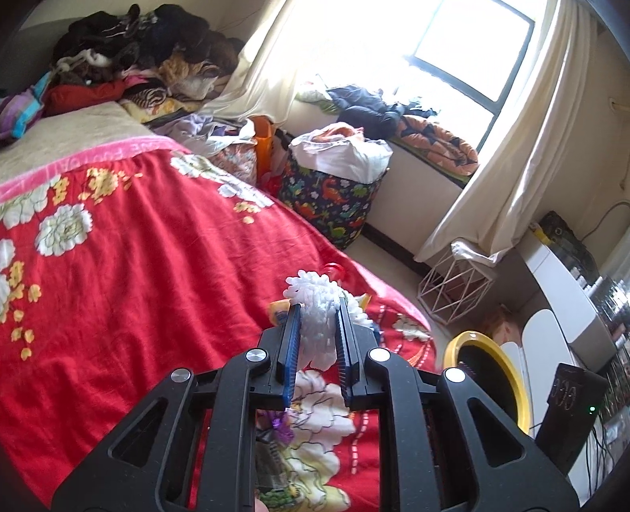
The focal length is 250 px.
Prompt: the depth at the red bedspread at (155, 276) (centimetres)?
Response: About 23.0 centimetres from the camera.

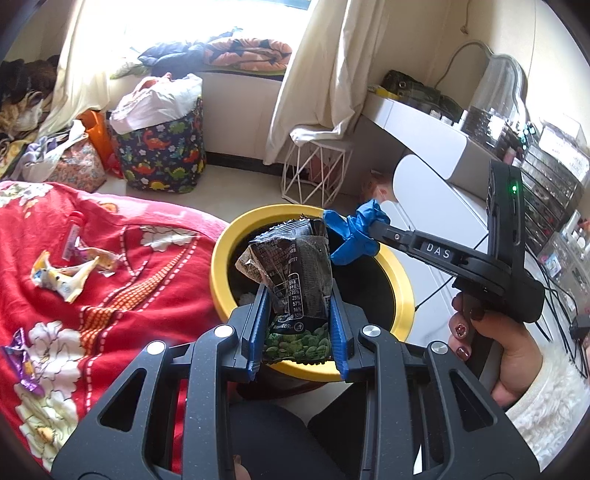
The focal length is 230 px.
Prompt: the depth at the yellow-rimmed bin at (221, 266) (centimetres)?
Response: About 24.1 centimetres from the camera.

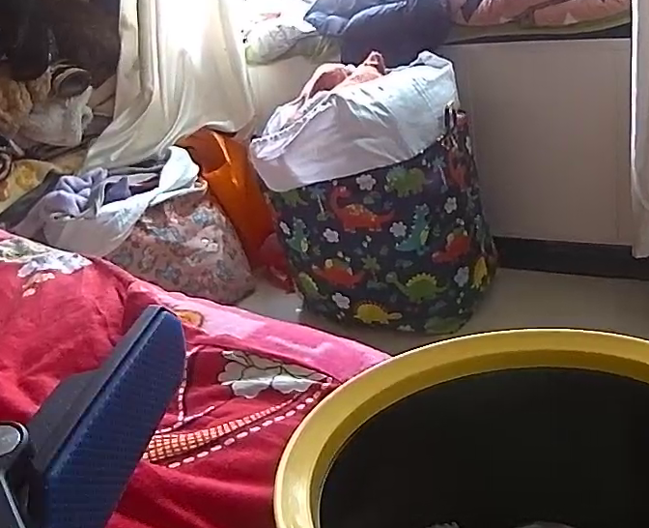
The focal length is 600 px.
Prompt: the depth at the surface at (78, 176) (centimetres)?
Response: About 165.4 centimetres from the camera.

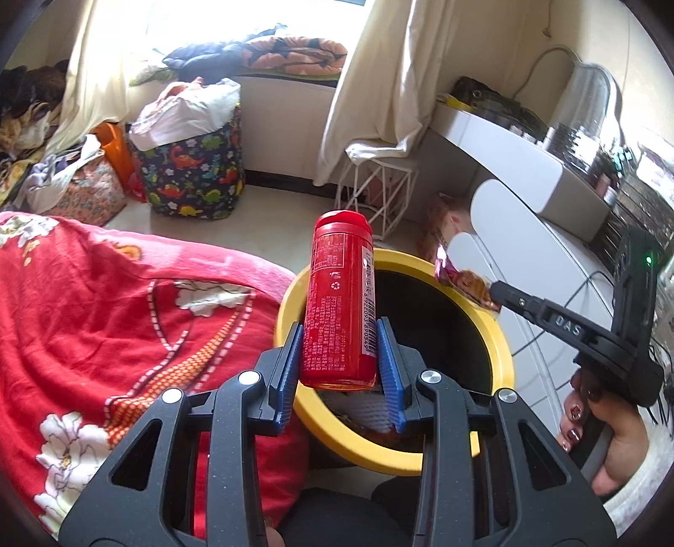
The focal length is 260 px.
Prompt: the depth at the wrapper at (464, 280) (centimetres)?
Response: About 21.0 centimetres from the camera.

